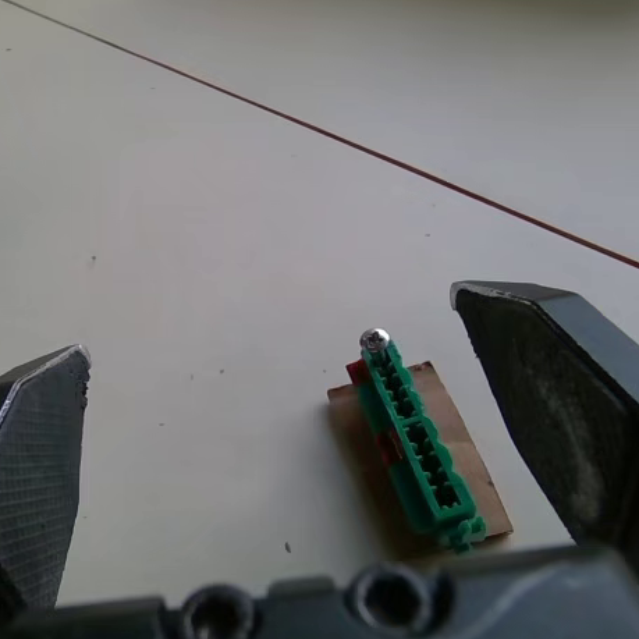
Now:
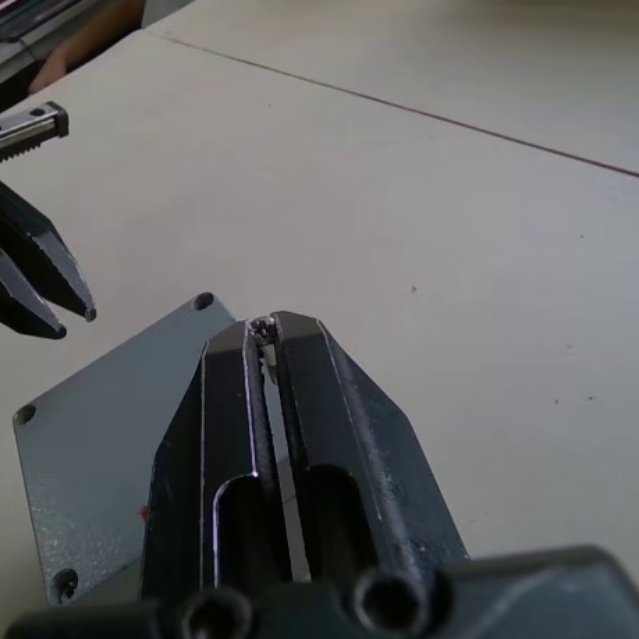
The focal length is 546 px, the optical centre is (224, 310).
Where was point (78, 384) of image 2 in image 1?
out of view
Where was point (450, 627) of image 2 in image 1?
on the gripper
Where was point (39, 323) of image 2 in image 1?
out of view
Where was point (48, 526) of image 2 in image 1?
out of view
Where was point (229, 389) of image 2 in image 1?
on the gripper
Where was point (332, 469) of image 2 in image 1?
on the gripper
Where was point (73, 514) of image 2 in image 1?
out of view
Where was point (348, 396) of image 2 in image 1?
on the gripper
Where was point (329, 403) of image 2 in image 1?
on the gripper
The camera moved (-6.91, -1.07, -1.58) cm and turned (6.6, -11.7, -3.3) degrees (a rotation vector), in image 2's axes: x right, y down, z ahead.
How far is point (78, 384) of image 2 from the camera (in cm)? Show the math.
Same point in image 1: out of view, so can't triangulate
Depth ≈ 17.0 cm
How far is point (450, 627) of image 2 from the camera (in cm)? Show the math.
Same point in image 1: it moves with the camera, so can't triangulate
Depth ≈ 4.8 cm
